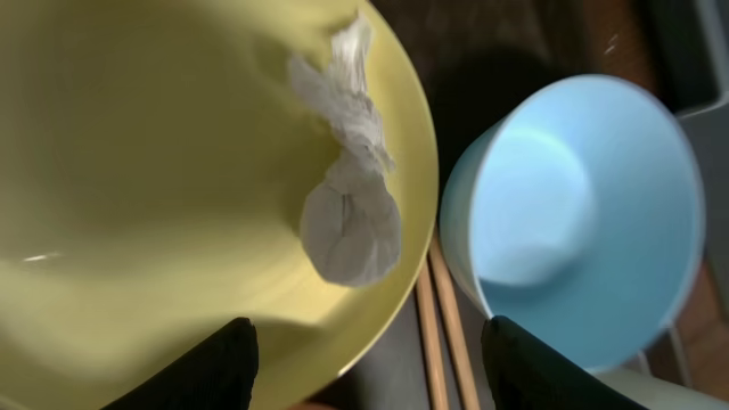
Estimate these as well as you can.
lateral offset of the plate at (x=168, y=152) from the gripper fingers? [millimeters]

78mm left

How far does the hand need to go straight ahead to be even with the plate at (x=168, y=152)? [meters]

0.069m

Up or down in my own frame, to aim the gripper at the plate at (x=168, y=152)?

up

